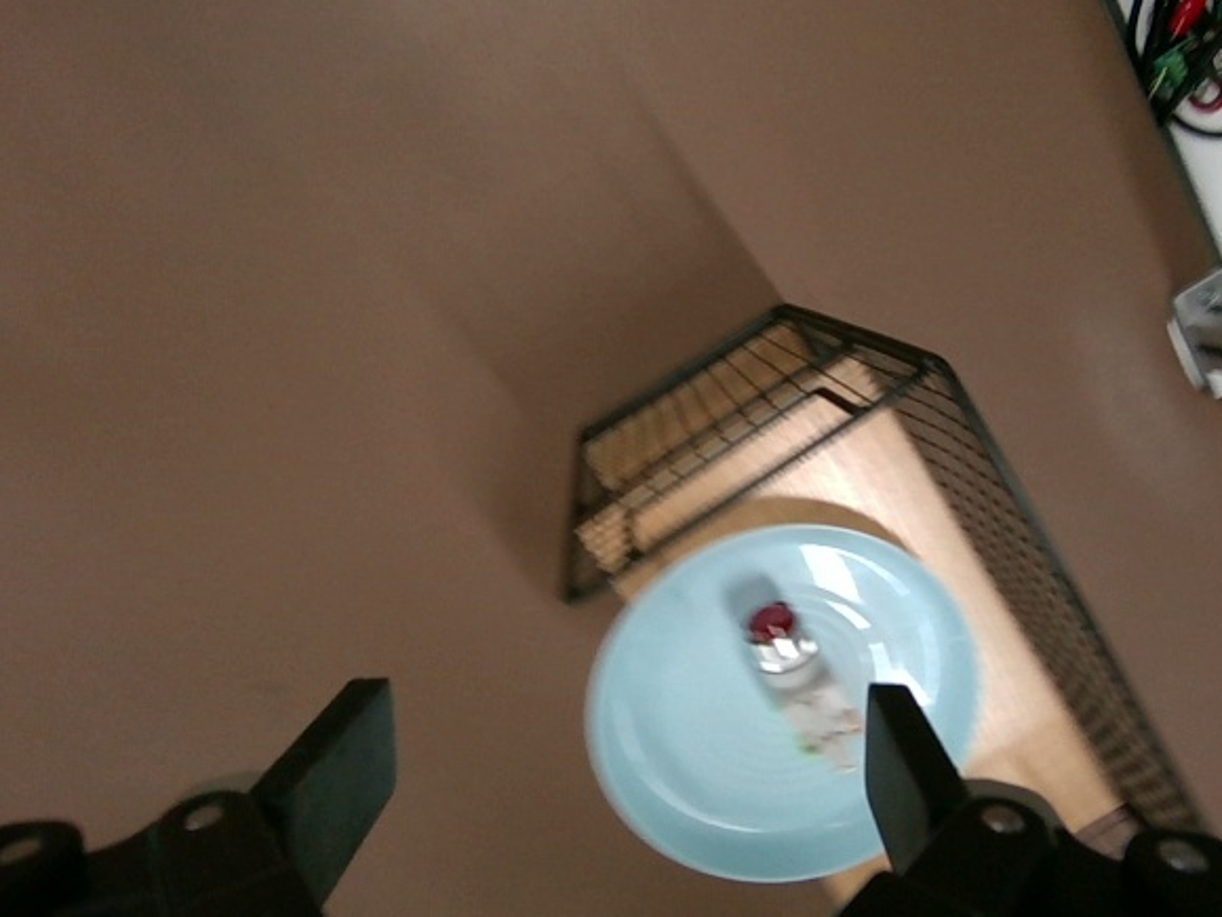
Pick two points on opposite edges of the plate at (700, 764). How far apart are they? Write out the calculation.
Real size ≈ 18.3 cm
Opposite edges: (651, 846), (909, 554)
Apparent size = sqrt((909 - 651)^2 + (846 - 554)^2) = 390 px
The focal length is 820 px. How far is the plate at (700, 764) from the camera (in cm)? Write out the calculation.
Distance from the camera = focal length * real size / apparent size = 820 * 18.3 / 390 = 38.5 cm
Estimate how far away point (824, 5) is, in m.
0.482
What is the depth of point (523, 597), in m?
0.543
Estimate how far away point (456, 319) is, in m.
0.503
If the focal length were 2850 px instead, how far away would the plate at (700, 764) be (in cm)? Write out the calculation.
Distance from the camera = focal length * real size / apparent size = 2850 * 18.3 / 390 = 133.7 cm
